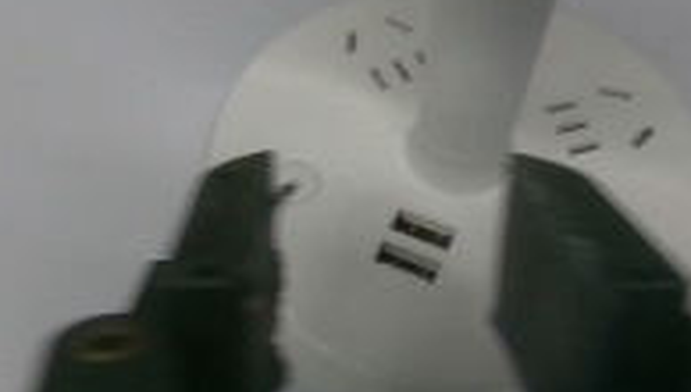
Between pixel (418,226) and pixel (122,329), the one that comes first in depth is pixel (122,329).
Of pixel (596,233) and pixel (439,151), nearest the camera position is pixel (596,233).
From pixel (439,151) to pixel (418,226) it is 17 mm.
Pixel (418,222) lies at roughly 167 mm from the camera.
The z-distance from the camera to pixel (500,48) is 139 mm.
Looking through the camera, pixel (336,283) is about 158 mm away.
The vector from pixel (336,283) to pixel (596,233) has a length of 78 mm.
